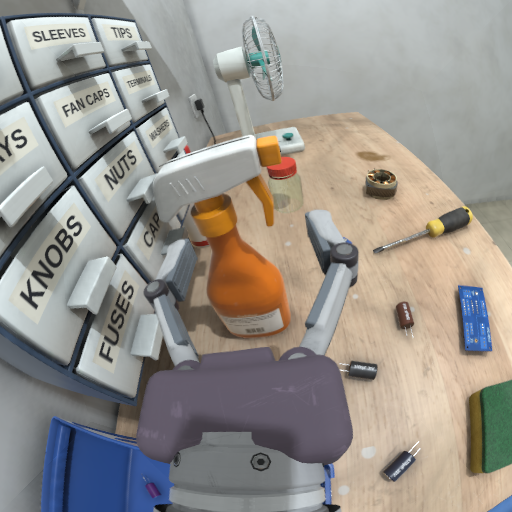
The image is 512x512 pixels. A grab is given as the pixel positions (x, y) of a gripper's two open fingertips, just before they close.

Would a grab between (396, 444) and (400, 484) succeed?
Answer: Yes

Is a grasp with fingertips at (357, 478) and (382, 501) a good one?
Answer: No

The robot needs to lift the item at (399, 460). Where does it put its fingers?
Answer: [[385, 454], [408, 477]]

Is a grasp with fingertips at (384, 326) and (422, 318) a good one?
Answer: Yes

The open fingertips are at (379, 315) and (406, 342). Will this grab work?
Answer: No

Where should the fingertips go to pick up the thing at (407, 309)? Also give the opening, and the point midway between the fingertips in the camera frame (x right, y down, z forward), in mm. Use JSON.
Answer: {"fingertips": [[388, 319], [417, 315]], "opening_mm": 39, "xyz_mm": [179, 75, 254]}

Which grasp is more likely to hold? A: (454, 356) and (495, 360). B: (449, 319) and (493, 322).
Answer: B

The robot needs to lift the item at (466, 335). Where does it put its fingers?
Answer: [[452, 318], [491, 321]]

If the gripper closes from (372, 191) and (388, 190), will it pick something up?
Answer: No

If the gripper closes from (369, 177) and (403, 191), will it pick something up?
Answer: Yes

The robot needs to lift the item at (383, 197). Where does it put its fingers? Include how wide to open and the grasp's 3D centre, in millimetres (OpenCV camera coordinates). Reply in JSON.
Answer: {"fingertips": [[360, 185], [401, 191]], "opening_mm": 84, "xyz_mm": [246, -133, 425]}

